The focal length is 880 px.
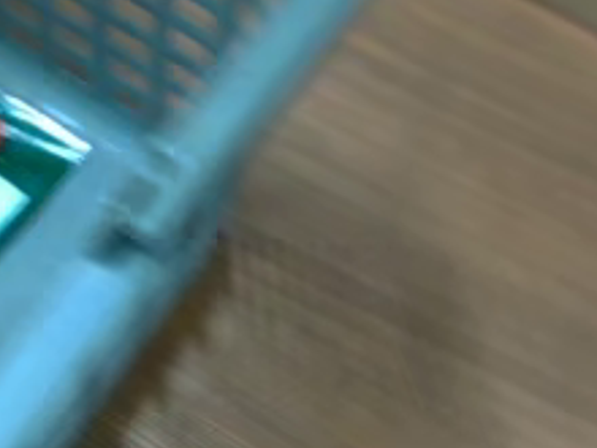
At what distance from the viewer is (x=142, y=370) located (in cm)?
45.9

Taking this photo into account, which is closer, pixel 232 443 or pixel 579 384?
pixel 232 443

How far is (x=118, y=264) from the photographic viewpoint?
0.631ft

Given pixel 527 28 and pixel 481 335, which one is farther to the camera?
pixel 527 28

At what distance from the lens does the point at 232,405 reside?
1.500 feet

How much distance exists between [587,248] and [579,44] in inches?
5.66

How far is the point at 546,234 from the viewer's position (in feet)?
1.717

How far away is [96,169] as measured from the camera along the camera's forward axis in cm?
46.4

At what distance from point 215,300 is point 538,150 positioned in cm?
21.9

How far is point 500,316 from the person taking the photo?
498 millimetres

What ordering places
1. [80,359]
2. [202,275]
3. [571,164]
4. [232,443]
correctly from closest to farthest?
[80,359] < [232,443] < [202,275] < [571,164]

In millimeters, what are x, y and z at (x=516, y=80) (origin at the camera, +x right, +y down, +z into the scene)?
(136, -91, 566)

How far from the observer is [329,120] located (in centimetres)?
53.6

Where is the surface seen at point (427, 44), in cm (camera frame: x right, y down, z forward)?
(8.1, -11.4, 56.9)

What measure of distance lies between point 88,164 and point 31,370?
0.295 metres

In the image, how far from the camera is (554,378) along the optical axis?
0.487 meters

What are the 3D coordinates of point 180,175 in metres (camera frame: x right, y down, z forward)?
(-0.027, -0.011, 0.195)

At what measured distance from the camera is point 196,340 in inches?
18.46

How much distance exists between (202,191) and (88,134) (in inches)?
11.52

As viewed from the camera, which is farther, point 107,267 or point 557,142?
point 557,142

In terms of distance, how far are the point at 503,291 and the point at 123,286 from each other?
1.144ft

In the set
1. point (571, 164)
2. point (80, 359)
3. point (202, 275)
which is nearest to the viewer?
point (80, 359)

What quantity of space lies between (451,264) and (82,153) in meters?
0.215
